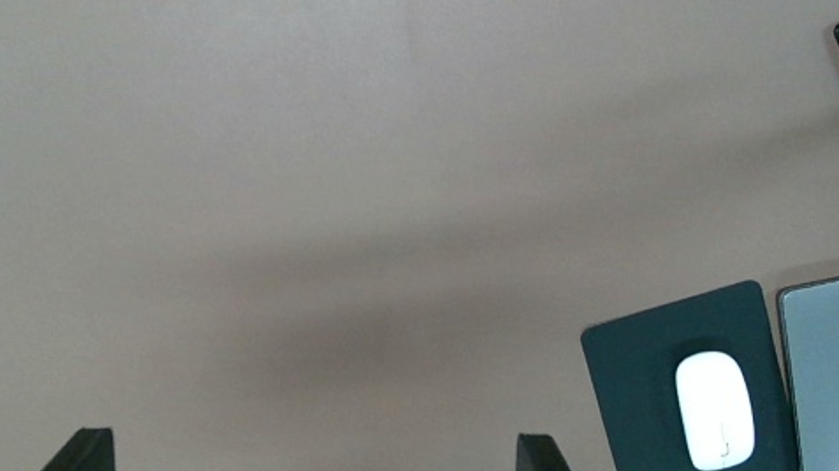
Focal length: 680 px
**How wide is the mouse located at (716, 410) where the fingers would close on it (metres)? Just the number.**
0.061

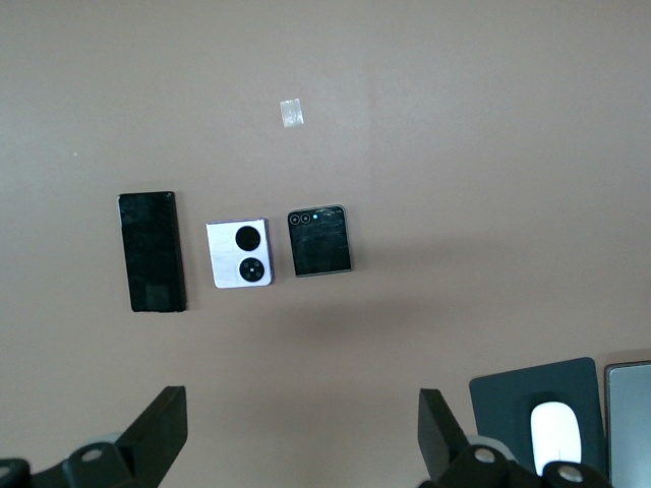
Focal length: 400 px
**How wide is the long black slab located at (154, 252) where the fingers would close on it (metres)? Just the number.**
0.073

